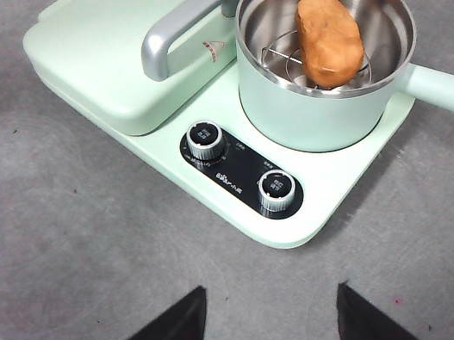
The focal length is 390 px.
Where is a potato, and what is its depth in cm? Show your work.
Position in the image: (330, 40)
Opposite edges: (300, 46), (360, 36)
Size in pixels = √((360 - 300)² + (46 - 36)²) = 61 px
True size ≈ 5.3 cm
Depth = focal length · true size / size in pixels = 390 · 5.3 / 61 = 33.9 cm
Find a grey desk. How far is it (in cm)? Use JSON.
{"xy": [92, 250], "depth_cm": 38.8}
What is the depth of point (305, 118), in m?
0.334
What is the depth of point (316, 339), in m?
0.361
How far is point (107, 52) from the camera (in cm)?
37.8
